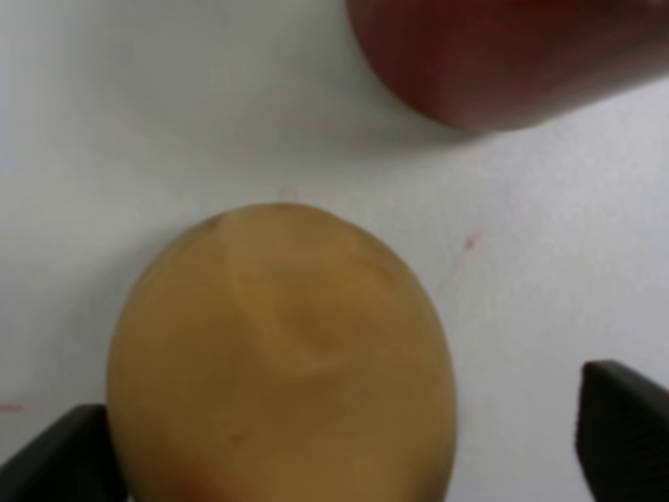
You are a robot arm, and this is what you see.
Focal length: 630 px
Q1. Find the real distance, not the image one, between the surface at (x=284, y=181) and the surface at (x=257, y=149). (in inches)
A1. Roughly 0.4 in in a straight line.

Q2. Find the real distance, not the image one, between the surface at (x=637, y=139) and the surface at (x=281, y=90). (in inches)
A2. Roughly 3.3 in in a straight line.

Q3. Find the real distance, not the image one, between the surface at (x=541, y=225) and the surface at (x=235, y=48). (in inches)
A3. Roughly 3.1 in in a straight line.

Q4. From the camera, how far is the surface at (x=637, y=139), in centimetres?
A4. 14.9 cm, roughly.

